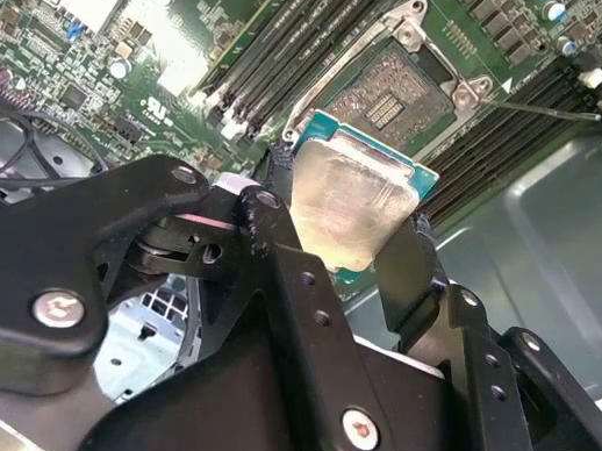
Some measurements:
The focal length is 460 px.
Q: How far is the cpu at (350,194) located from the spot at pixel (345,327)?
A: 71 millimetres
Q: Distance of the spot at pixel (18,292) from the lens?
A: 60 millimetres
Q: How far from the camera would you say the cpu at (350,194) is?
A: 144 millimetres
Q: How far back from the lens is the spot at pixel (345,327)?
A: 79 millimetres
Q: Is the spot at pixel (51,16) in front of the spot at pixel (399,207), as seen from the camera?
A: nope
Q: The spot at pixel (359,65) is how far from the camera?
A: 241 millimetres
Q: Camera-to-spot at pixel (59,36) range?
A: 241 millimetres
